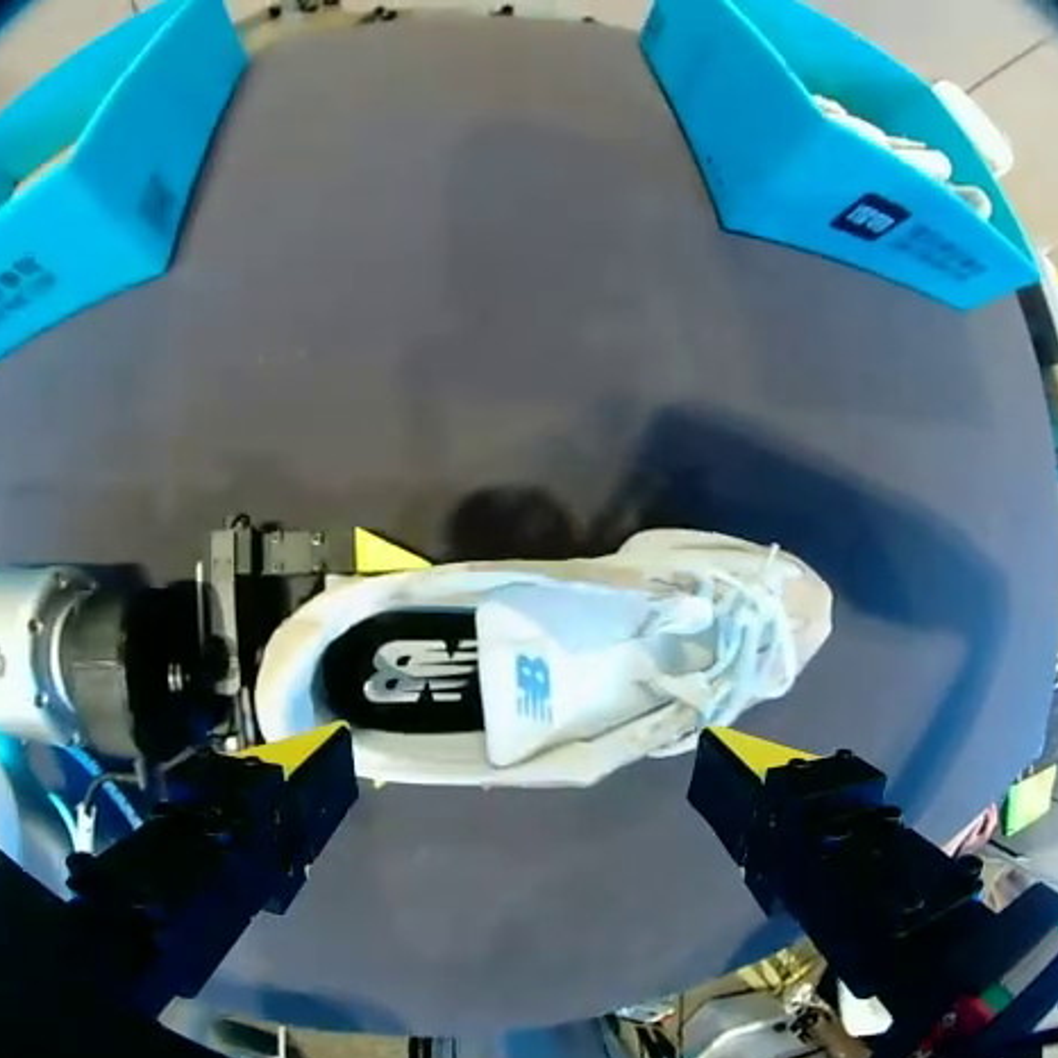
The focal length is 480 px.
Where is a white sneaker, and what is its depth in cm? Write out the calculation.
Position in the image: (502, 670)
Edges: (528, 562), (565, 784)
Size in the image = sqrt((565 - 528)^2 + (784 - 562)^2) = 225 px
Physical size ≈ 7.9 cm
Distance = focal length * physical size / size in the image = 480 * 7.9 / 225 = 16.9 cm
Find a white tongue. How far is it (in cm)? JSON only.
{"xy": [568, 664], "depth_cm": 17.2}
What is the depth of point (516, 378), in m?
0.258
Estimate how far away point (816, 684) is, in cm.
29.2
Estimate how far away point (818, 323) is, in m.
0.289
